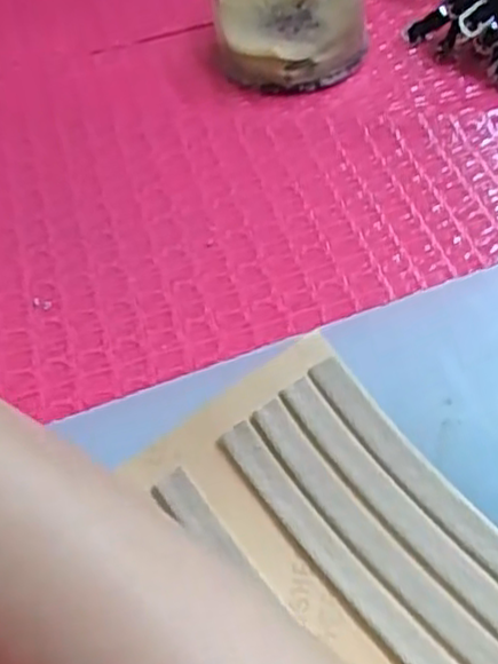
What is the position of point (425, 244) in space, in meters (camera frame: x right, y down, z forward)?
(0.087, -0.043, 0.394)

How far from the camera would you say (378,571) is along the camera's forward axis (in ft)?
0.774

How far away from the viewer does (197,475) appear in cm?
24.9

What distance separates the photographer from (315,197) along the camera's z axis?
428 millimetres

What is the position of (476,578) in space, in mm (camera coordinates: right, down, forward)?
(68, 74, 231)

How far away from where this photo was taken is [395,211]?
41.2 cm

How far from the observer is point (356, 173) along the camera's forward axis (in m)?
0.437

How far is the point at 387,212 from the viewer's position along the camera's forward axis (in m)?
0.412

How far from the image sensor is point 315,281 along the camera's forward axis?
38.8 cm

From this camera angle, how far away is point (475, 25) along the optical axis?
0.484m

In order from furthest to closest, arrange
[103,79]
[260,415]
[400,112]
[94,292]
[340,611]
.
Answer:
[103,79]
[400,112]
[94,292]
[260,415]
[340,611]

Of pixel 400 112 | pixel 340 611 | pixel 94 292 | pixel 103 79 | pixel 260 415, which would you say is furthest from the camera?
pixel 103 79

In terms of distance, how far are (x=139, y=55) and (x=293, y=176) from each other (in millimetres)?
191

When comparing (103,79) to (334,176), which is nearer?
(334,176)

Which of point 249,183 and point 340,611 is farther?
point 249,183

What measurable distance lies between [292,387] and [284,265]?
0.146 meters

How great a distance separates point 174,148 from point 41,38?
6.15 inches

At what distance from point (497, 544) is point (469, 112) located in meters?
0.300

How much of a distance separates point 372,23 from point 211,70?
4.42 inches

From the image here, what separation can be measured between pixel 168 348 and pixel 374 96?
0.720 feet

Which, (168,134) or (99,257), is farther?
(168,134)

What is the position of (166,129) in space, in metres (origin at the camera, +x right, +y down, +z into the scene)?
(-0.047, -0.118, 0.488)

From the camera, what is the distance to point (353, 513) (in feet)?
0.807
